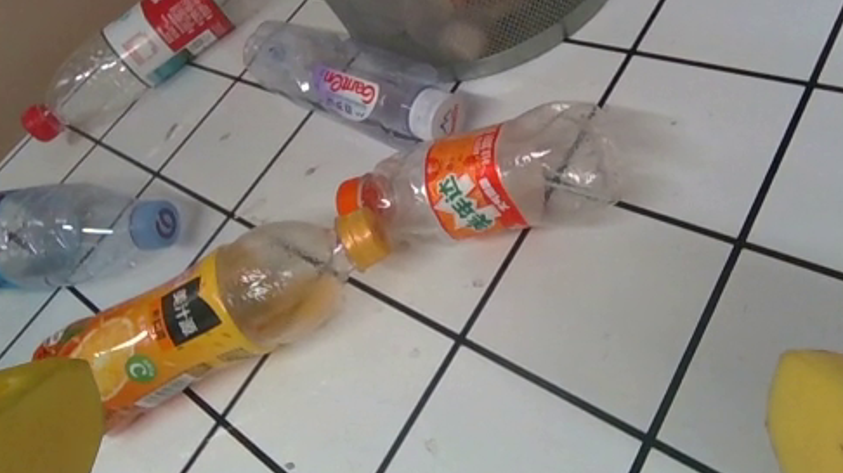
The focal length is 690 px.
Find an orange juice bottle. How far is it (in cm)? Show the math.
Location: (266, 288)
Edge pixels: (194, 266), (241, 357)
Apparent size = sqrt((241 - 194)^2 + (357 - 266)^2) = 102 px
Actual size ≈ 5.3 cm
Depth = focal length * actual size / apparent size = 690 * 5.3 / 102 = 35.9 cm
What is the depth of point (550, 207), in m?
0.333
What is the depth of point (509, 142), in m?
0.330
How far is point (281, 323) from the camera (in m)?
0.350
